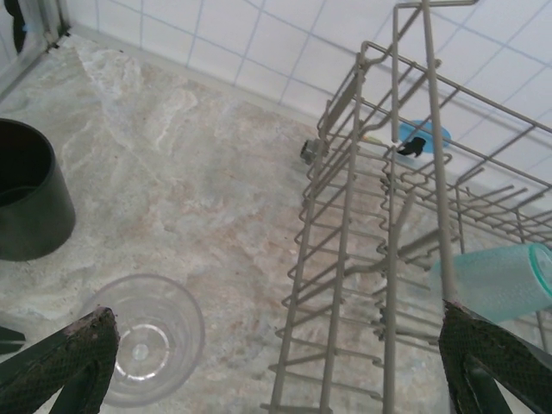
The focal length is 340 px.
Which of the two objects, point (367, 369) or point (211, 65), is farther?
point (211, 65)

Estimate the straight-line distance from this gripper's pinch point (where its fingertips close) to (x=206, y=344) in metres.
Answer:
0.247

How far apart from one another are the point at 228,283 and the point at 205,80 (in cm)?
30.5

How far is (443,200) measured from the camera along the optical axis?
0.152 metres

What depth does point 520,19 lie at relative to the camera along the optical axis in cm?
38.1

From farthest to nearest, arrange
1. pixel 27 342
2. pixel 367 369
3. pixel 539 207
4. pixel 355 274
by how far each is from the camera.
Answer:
pixel 539 207 → pixel 355 274 → pixel 367 369 → pixel 27 342

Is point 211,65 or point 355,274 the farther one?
point 211,65

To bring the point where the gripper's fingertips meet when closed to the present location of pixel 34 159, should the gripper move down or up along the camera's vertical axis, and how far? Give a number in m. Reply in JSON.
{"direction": "up", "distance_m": 0.075}

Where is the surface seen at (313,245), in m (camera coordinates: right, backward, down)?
(0.046, -0.403, 0.044)

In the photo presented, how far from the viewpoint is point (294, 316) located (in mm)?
346

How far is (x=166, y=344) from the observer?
0.304 meters

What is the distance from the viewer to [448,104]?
48.5 cm

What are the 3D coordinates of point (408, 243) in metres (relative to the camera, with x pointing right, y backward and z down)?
(0.178, -0.451, 0.047)

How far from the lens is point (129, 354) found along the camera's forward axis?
0.954ft

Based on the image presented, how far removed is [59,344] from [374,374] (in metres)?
0.350

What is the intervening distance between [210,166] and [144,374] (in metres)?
0.234

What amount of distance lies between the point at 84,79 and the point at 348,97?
0.325 metres

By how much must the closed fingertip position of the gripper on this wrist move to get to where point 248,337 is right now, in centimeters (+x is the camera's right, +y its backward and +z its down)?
(-2.7, -23.4, 9.3)

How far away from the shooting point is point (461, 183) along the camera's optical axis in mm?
552

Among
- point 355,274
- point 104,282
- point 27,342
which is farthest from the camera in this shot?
point 355,274

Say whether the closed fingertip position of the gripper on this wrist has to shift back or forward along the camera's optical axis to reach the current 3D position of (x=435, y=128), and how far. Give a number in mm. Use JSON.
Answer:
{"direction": "forward", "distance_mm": 81}

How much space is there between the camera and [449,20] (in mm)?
394

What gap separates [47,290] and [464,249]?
0.503 meters

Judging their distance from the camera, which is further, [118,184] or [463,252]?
[463,252]

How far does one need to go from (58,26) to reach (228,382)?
0.505m

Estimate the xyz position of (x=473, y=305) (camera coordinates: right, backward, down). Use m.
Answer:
(0.192, -0.325, 0.094)

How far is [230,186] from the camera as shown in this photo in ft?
1.338
